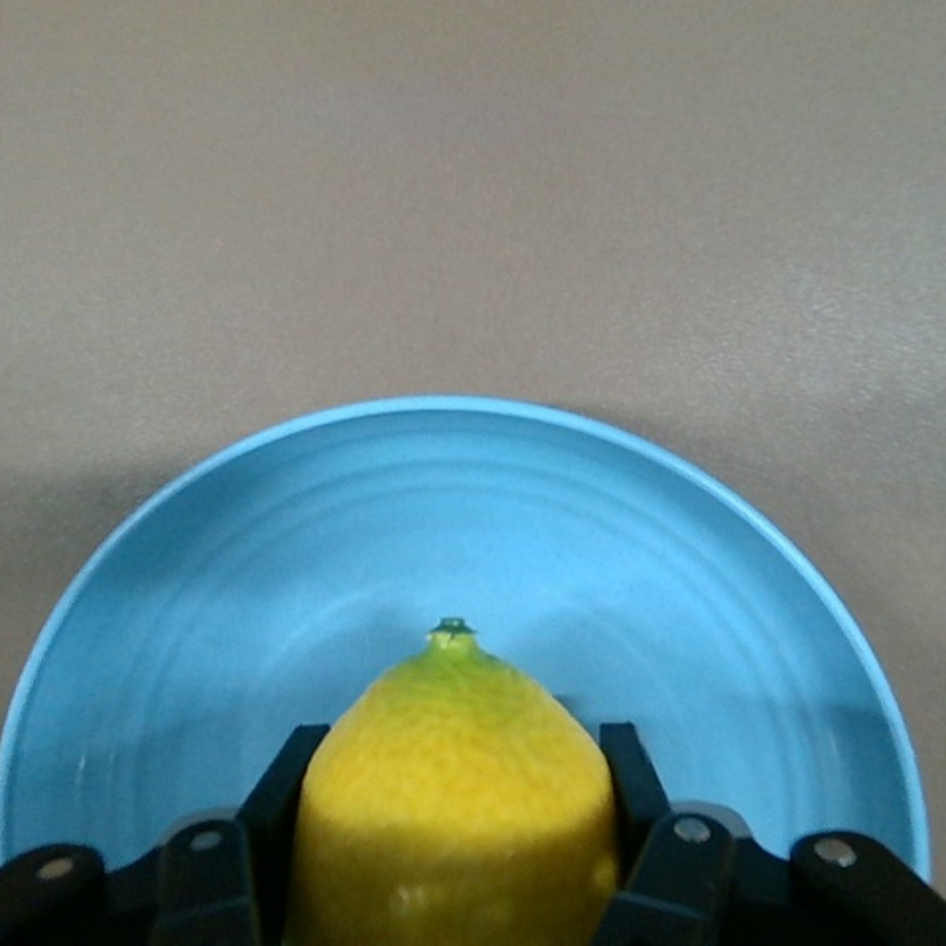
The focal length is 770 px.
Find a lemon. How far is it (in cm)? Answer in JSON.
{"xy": [458, 803], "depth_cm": 11.3}
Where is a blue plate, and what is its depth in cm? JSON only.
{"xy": [300, 560], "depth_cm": 17.1}
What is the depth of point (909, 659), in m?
0.175
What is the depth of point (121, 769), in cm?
16.9
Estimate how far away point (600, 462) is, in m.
0.157
